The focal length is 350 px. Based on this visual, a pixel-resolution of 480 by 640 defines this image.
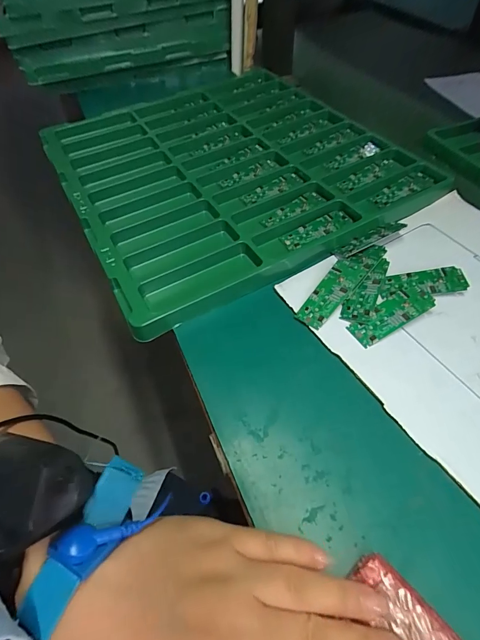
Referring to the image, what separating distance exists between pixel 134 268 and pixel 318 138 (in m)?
0.298

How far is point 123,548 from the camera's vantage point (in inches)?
6.71

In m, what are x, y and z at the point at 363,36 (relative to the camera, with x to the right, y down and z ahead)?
(0.273, -0.624, 0.775)

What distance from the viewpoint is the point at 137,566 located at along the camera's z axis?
0.165m

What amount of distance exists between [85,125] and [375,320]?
47.5 centimetres

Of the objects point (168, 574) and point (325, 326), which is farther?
point (325, 326)

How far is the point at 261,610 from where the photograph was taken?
0.520 ft

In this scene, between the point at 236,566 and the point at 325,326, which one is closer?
the point at 236,566

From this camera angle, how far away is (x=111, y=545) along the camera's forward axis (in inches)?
6.60

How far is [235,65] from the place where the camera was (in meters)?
0.592

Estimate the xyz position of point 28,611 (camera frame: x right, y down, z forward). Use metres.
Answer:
(-0.092, 0.127, 0.153)

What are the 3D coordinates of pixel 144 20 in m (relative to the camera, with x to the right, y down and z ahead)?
(-0.151, -0.473, 0.556)

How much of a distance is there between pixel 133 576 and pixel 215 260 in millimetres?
251

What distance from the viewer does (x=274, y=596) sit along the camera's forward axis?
0.537ft

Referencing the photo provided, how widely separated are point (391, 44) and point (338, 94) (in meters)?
0.298

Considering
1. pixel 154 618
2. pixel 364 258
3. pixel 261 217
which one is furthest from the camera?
pixel 261 217

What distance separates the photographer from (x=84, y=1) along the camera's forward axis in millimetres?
526

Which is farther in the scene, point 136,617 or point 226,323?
point 226,323

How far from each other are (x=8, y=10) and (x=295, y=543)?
736 mm

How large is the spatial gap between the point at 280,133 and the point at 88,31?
1.187ft

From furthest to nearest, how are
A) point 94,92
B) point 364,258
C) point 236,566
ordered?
point 94,92, point 364,258, point 236,566

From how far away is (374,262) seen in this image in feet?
1.047

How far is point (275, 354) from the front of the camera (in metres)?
0.290
